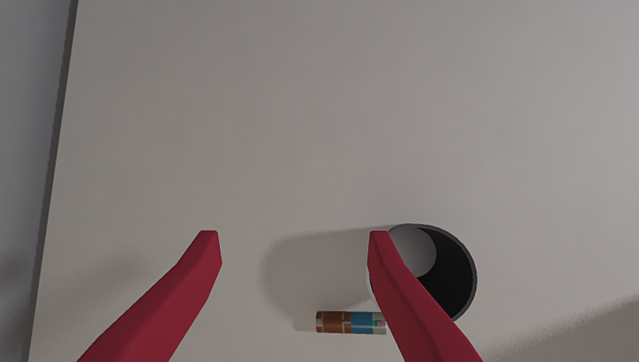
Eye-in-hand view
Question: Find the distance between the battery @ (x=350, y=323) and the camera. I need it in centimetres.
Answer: 30.9 cm or so.

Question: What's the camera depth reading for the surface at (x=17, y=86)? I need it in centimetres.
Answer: It's roughly 36.0 cm from the lens.

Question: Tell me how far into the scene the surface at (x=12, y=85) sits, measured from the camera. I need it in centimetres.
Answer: I'd say 35.5 cm.

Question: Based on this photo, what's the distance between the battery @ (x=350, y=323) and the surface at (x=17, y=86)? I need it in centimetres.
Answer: Roughly 46.9 cm.

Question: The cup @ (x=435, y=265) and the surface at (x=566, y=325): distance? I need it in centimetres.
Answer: I'd say 12.8 cm.

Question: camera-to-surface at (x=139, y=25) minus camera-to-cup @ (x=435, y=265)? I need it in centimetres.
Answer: 5.9 cm more distance.

